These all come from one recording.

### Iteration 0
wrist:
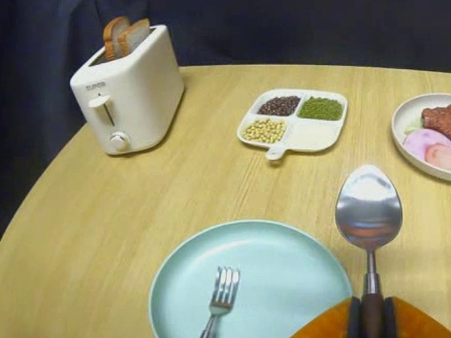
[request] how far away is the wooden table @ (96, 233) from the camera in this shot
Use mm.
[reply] 449 mm
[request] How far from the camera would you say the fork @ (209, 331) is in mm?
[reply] 291 mm
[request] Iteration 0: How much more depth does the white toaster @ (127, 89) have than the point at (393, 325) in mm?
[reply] 379 mm
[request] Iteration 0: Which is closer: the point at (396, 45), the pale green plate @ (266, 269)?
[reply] The pale green plate @ (266, 269)

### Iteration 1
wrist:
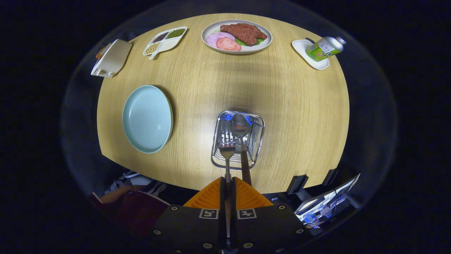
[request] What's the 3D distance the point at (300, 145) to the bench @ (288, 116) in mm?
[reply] 94 mm
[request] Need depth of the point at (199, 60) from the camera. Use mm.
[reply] 244 mm
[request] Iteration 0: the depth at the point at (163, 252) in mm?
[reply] 398 mm
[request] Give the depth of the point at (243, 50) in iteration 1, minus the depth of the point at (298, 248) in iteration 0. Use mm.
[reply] -115 mm

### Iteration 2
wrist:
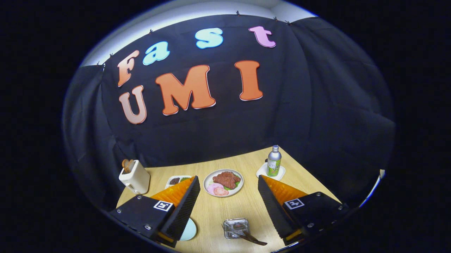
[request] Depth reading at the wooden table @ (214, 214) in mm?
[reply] 343 mm
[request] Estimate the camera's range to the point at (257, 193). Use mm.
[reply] 428 mm
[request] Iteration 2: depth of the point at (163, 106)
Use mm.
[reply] 675 mm
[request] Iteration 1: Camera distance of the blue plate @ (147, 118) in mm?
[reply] 269 mm
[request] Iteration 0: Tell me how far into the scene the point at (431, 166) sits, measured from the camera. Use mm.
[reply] 358 mm
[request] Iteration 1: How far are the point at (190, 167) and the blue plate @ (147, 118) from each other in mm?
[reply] 201 mm
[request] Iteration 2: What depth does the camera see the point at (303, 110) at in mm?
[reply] 780 mm
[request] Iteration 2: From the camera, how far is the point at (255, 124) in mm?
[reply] 812 mm
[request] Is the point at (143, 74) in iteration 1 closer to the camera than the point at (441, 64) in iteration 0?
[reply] Yes
